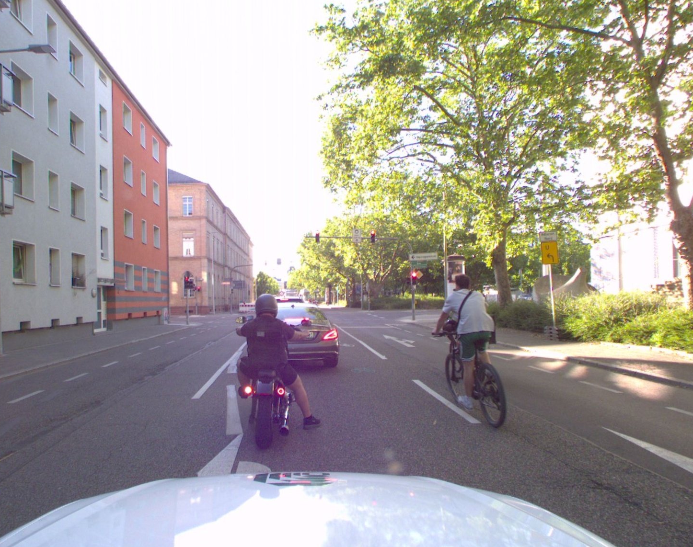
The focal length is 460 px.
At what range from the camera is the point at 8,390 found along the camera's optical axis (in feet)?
25.3

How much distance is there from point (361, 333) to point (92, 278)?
11.7m

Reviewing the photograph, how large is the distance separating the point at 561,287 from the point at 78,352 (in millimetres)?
17191

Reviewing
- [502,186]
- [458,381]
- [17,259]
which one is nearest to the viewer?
[458,381]

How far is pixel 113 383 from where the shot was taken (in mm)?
8400

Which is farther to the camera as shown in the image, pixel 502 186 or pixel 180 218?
pixel 180 218

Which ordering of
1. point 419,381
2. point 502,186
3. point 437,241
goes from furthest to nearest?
1. point 437,241
2. point 502,186
3. point 419,381

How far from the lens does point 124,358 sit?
40.7 ft

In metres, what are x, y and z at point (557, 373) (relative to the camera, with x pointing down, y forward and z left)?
(1.99, 9.76, -4.05)

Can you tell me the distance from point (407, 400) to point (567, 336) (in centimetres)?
1030

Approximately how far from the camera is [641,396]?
25.6 feet

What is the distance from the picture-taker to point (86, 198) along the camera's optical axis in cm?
1825

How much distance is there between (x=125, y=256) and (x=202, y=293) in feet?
81.7

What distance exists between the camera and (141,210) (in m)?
25.2

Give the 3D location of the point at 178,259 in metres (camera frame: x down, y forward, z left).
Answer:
(-1.41, 46.72, 17.92)

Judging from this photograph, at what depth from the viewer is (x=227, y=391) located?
748cm

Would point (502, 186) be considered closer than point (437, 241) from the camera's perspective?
Yes

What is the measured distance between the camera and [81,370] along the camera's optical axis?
10.0 metres

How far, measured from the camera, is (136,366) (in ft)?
35.1

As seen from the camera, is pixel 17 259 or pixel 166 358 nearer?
pixel 166 358

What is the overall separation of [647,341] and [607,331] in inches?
51.8

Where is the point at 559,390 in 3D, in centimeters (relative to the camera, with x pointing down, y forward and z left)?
(190, 800, -335)

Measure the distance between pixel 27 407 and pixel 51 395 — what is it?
2.94ft
